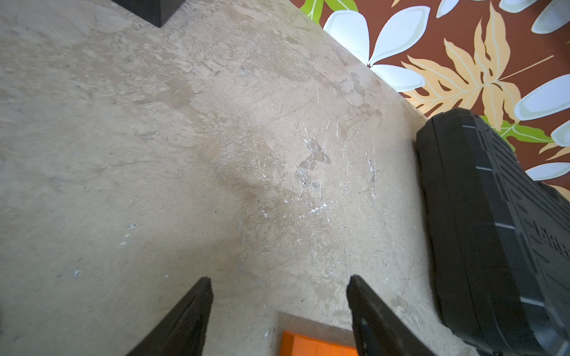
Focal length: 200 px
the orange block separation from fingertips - 0.05 m
